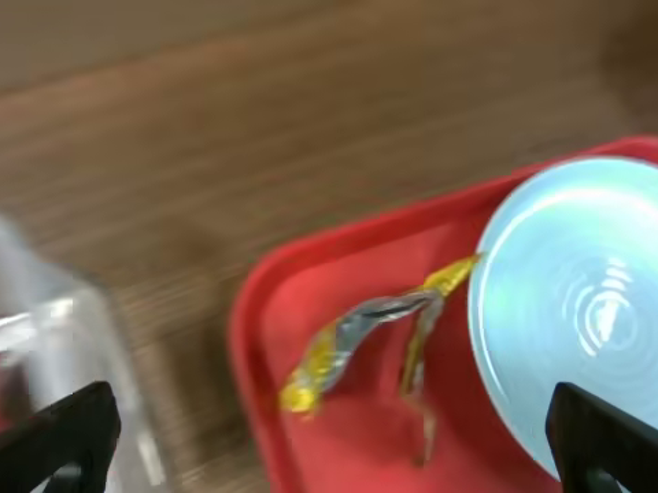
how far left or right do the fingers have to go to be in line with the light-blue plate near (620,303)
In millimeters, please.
That's 164 millimeters right.
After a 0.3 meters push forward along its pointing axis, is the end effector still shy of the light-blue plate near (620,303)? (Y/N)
N
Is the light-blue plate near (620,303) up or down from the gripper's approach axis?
Shift down.
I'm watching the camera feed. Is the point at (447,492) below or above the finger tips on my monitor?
In the shot, the point at (447,492) is below the finger tips.
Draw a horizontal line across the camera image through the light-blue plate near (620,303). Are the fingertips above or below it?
In the camera image, the fingertips are below the light-blue plate near (620,303).
